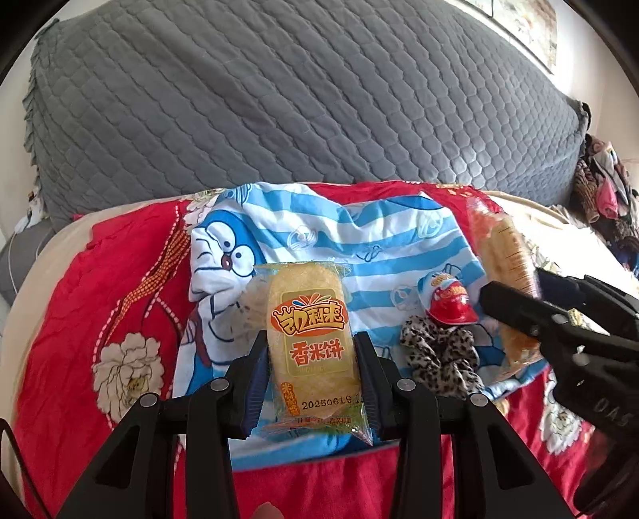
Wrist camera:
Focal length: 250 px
Between the red toy egg at pixel (x=451, y=304) and the large grey quilted headboard cushion at pixel (x=300, y=100), the nearer to the camera turns out to be the red toy egg.
Looking through the camera, the surface at (x=469, y=350) is about 7 inches away.
The surface at (x=163, y=111) is at a depth of 13 inches.
The range from the camera to the leopard-print scrunchie at pixel (x=439, y=355) is 7 inches.
Seen from the camera, of the yellow rice cracker packet at pixel (x=310, y=339) and the surface at (x=406, y=185) the further one is the surface at (x=406, y=185).
The blue-striped Doraemon cloth tray at pixel (x=360, y=236) is at a depth of 10 inches.
The surface at (x=168, y=94) appears at a camera distance of 12 inches.
